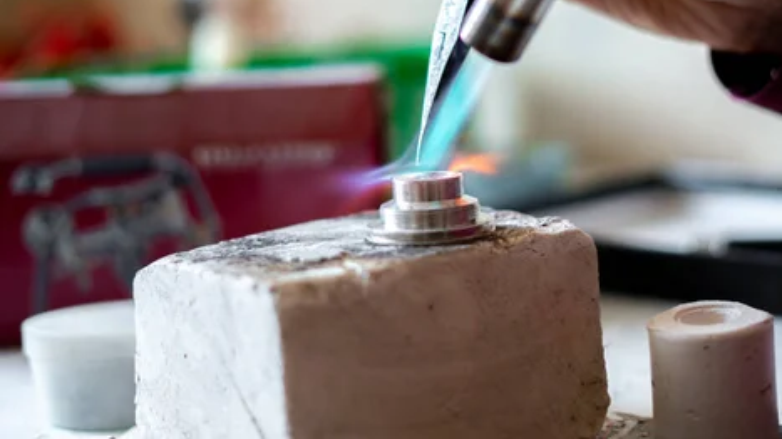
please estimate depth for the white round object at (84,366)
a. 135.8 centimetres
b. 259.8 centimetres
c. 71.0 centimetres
c
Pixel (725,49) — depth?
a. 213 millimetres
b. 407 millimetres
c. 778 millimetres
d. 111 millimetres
c
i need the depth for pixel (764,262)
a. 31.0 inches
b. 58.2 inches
a
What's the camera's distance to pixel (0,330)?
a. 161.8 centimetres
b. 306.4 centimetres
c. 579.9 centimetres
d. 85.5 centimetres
d
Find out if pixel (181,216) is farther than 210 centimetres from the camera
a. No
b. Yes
a
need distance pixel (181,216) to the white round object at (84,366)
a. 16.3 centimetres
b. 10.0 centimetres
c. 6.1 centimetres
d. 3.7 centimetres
a
